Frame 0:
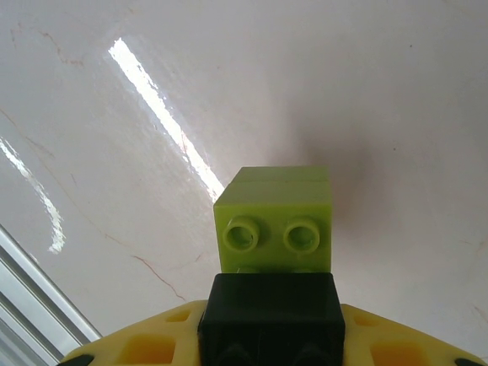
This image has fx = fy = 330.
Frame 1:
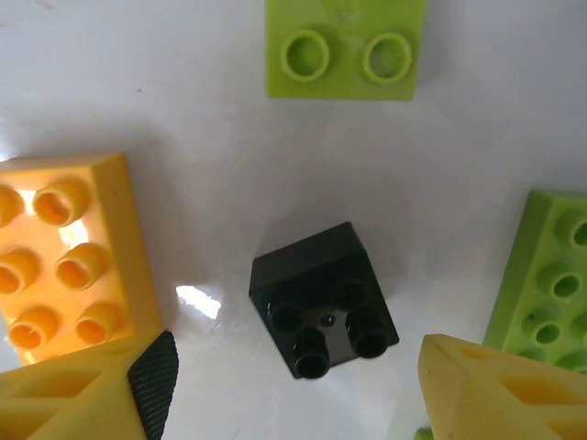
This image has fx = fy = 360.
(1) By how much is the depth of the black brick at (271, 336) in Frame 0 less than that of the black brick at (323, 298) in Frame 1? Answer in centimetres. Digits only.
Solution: 2.0
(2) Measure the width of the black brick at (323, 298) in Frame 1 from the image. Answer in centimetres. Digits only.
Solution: 3.1
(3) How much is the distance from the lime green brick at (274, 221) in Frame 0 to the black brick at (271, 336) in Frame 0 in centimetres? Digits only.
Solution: 2.9
